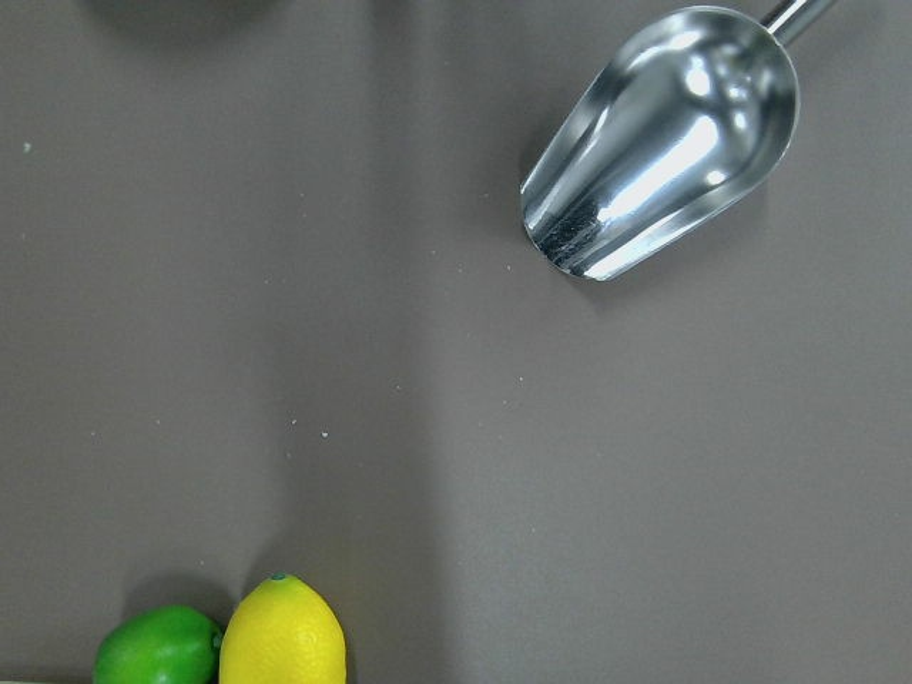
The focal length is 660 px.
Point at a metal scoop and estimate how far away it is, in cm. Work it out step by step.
Location: (686, 121)
Edges: (610, 63), (758, 185)
Size in pixels = √((758 − 610)² + (185 − 63)²) = 192 px
True size ≈ 9.6 cm
Distance from the camera = focal length × true size ÷ size in pixels = 660 × 9.6 ÷ 192 = 33.0 cm
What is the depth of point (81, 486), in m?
0.39
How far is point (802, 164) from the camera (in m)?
0.36
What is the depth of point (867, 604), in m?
0.36
